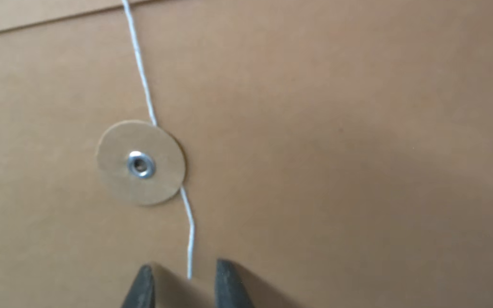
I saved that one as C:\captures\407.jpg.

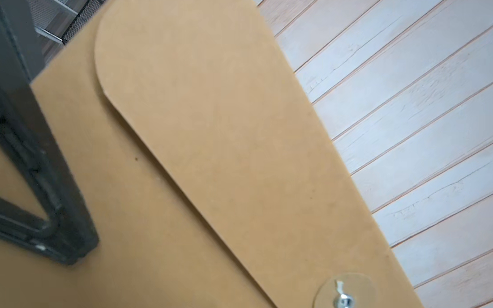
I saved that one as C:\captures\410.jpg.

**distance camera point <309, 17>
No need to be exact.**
64 cm

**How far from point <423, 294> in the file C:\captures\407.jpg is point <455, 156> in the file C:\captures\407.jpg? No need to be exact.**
4 cm

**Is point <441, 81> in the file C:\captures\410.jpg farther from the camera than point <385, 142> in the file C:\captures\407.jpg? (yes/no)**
yes

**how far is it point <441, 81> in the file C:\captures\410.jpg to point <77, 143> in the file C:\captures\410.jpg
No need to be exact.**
65 cm

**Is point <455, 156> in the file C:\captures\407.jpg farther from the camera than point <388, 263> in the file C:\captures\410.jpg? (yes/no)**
no

